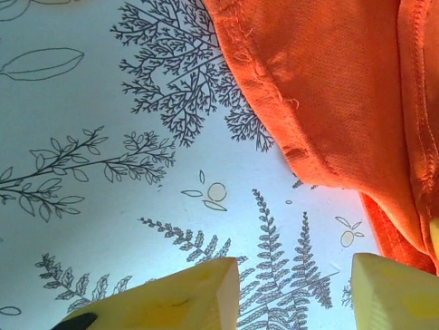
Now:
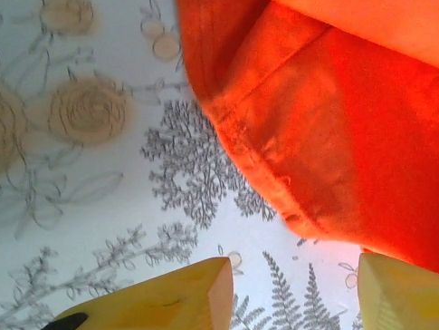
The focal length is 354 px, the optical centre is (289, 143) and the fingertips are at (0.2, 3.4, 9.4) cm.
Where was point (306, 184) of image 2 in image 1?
[316, 113]
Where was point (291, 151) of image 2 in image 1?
[301, 71]
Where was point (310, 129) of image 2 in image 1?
[326, 49]
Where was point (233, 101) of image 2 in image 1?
out of view
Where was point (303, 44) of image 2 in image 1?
out of view
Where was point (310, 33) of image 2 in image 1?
out of view
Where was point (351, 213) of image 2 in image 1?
[363, 154]
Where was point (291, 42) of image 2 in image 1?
out of view
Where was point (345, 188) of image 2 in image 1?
[359, 124]
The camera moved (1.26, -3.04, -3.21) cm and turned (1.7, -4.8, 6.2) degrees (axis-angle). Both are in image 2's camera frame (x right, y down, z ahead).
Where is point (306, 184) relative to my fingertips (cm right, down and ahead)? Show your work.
Same point in image 1: (316, 113)
Lens distortion: small
With the camera's turn undone = (316, 113) rotated by (-1.7, 4.8, -6.2) degrees = (343, 119)
Parallax in y = 119 - 184 = -65 px
Pixels from centre = 119 - 143 = -24 px
Depth = (focal length * move down - pixels from centre * move ahead) / parallax = (354 * (-3.04) - (-24) * (-3.21)) / (-65) = (-1076.16 - 77.04) / (-65) = -1153.2 / (-65) = 17.7 cm
Right of the camera = (x - centre x) * depth / focal length = (306 - 289) * 17.7 / 354 = 0.8 cm
Down from the camera = (y - centre y) * depth / focal length = (184 - 143) * 17.7 / 354 = 2.0 cm
From the fingertips = (right, down, depth) - fingertips = (0.8, 2.0, 17.7) - (0.2, 3.4, 9.4) = (0.6, -1.4, 8.3) cm
Between the fingers? no
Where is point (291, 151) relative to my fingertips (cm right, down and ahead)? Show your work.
Same point in image 1: (301, 71)
Lens distortion: small
With the camera's turn undone = (301, 71) rotated by (-1.7, 4.8, -6.2) degrees = (323, 79)
Parallax in y = 79 - 151 = -72 px
Pixels from centre = 79 - 143 = -64 px
Depth = (focal length * move down - pixels from centre * move ahead) / parallax = (354 * (-3.04) - (-64) * (-3.21)) / (-72) = (-1076.16 - 205.44) / (-72) = -1281.6 / (-72) = 17.8 cm
Right of the camera = (x - centre x) * depth / focal length = (291 - 289) * 17.8 / 354 = 0.1 cm
Down from the camera = (y - centre y) * depth / focal length = (151 - 143) * 17.8 / 354 = 0.4 cm
From the fingertips = (right, down, depth) - fingertips = (0.1, 0.4, 17.8) - (0.2, 3.4, 9.4) = (-0.1, -3.0, 8.4) cm
Between the fingers? no
